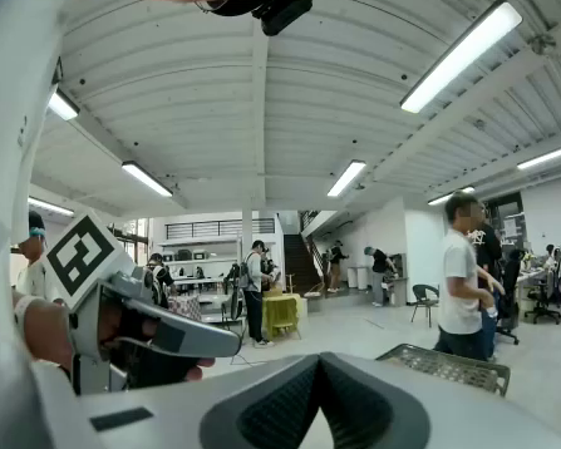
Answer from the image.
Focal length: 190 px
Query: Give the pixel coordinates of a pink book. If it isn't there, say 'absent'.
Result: absent
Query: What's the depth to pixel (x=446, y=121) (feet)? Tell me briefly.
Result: 5.2 feet or so.
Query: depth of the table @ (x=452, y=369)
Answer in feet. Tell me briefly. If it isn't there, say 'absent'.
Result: Close to 1.5 feet.
